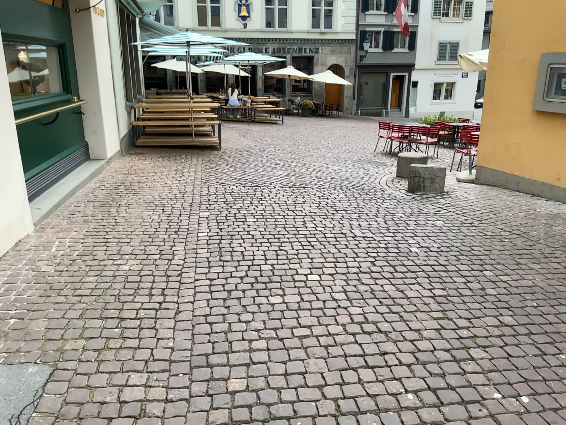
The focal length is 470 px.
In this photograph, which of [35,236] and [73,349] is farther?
[35,236]

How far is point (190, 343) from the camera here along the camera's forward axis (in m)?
2.72

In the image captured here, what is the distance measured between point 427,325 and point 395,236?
71.6 inches

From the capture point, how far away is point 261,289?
11.2 feet

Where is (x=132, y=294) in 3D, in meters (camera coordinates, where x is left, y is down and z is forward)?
(1.03, 0.58, 3.32)

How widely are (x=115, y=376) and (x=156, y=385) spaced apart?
236 mm

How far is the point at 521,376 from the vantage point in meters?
2.44

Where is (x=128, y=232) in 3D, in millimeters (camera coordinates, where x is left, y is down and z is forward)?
(1459, 191, 4578)

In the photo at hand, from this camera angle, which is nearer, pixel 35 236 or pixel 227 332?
pixel 227 332

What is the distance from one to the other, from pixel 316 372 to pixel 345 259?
1697 millimetres

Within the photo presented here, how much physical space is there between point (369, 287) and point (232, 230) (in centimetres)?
173

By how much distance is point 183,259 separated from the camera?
3.98 metres

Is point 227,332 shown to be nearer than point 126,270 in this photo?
Yes

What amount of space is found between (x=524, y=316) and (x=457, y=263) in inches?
38.2

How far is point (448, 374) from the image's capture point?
8.01 ft

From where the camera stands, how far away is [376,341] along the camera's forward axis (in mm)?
2758

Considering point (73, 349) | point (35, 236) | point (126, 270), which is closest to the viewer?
point (73, 349)

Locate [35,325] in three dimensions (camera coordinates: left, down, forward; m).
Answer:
(1.46, 0.67, 2.82)

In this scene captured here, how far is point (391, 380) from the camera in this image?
239cm

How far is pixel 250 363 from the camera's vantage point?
2533mm

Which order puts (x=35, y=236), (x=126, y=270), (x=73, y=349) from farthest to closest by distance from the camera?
(x=35, y=236)
(x=126, y=270)
(x=73, y=349)

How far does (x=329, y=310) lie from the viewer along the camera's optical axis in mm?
3125

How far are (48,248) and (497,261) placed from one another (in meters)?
3.89
